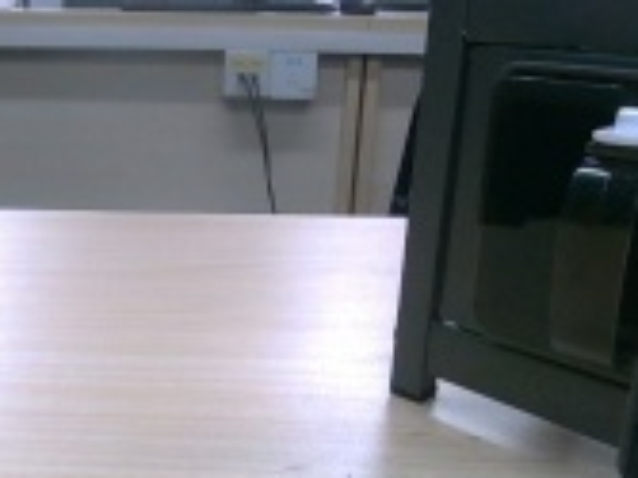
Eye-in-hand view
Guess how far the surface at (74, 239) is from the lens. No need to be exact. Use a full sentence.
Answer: Along the camera's viewing axis, the surface at (74, 239) is 48 centimeters out.
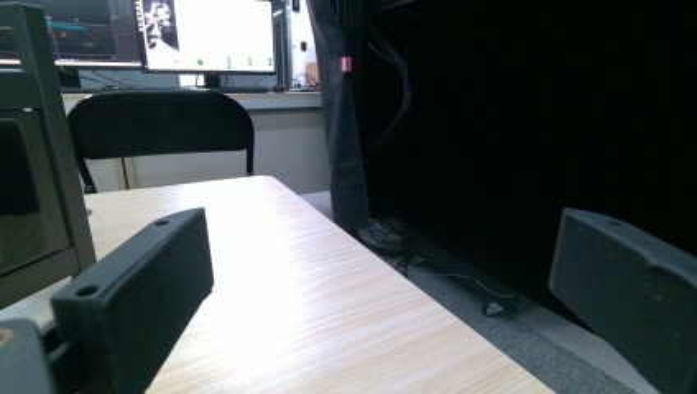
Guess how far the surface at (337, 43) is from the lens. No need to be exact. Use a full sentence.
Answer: Along the camera's viewing axis, the surface at (337, 43) is 121 centimeters out.
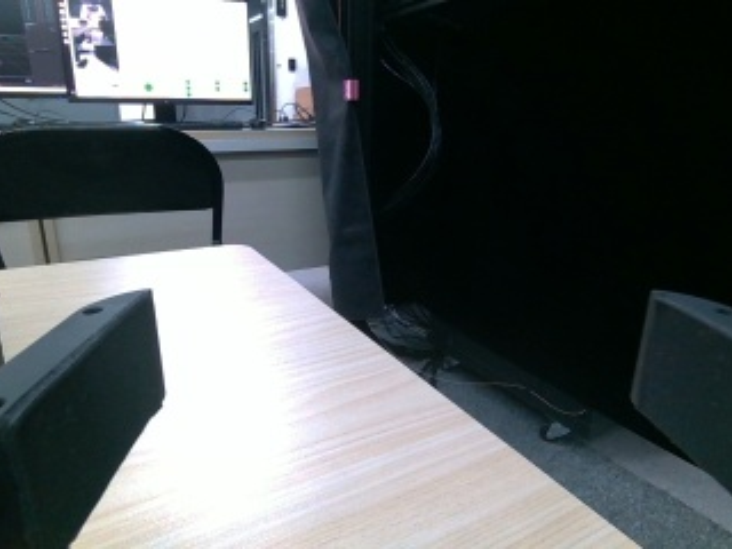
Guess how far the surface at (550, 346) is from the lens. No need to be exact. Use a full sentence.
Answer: Along the camera's viewing axis, the surface at (550, 346) is 112 centimeters out.
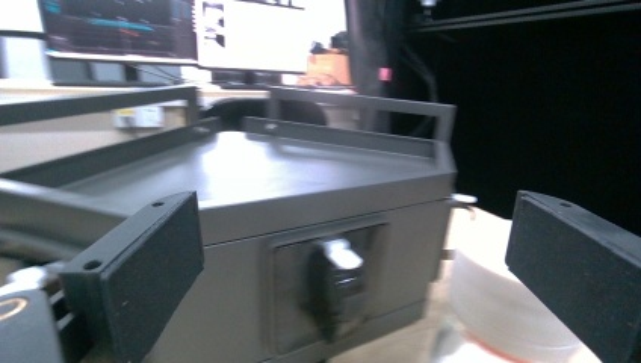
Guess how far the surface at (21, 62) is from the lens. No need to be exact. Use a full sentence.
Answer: Along the camera's viewing axis, the surface at (21, 62) is 168 centimeters out.
